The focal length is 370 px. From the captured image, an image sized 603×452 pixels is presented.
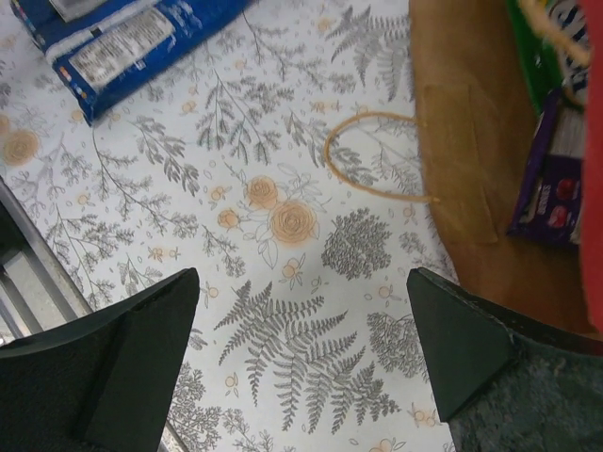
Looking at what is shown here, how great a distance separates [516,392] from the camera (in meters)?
0.074

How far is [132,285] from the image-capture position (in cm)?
32.1

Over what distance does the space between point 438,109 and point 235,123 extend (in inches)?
7.46

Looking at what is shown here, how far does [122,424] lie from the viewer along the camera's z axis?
0.289 feet

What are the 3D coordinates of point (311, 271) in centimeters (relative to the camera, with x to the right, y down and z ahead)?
(0.6, 3.5, 31.2)

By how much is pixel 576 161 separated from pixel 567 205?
0.122ft

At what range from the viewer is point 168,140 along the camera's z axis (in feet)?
1.167

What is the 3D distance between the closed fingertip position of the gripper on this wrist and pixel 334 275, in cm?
16.3

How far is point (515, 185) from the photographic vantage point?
0.313 metres

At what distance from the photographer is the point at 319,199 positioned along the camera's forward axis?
12.91 inches

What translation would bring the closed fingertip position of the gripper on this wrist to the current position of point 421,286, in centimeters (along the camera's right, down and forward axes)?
(4.3, 0.2, -1.4)

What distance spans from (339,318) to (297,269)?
5.4 centimetres

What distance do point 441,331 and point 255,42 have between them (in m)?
0.358

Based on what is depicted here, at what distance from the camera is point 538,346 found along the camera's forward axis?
0.227 ft

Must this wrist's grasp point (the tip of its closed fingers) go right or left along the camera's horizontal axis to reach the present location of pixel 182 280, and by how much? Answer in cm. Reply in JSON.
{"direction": "left", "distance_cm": 4.2}

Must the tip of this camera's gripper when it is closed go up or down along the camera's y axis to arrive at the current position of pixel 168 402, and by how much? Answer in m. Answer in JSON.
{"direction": "down", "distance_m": 0.037}

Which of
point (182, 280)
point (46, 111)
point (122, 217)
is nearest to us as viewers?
point (182, 280)

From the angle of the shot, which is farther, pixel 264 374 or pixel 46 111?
pixel 46 111

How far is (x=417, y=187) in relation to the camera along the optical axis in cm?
32.4

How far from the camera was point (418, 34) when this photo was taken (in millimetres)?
345

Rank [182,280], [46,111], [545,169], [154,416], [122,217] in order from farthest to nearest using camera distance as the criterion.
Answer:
[46,111], [122,217], [545,169], [182,280], [154,416]

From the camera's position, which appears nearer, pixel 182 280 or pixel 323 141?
pixel 182 280

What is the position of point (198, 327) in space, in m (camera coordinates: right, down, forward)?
(-0.089, 0.081, 0.307)

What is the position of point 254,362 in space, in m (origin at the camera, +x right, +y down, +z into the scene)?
(-0.040, 0.106, 0.297)

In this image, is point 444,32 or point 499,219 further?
point 444,32

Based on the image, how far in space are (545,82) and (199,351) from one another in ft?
1.267
